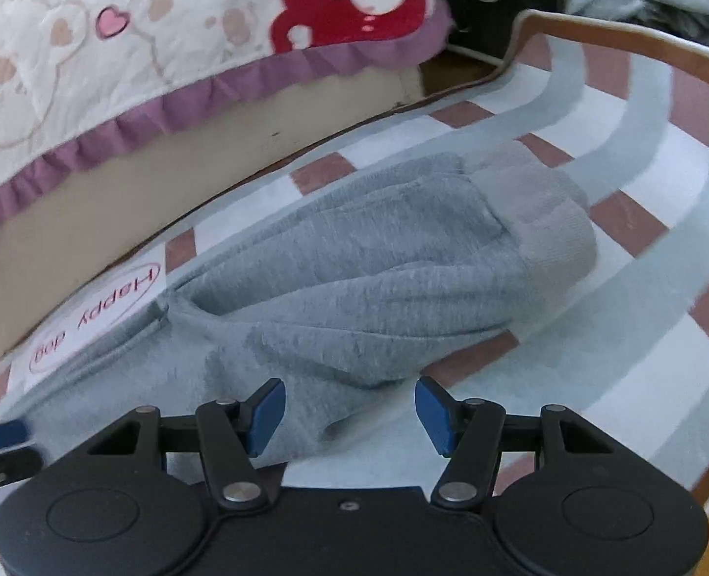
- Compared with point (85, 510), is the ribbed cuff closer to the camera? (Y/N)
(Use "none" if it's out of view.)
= N
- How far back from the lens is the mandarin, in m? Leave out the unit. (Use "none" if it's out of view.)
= none
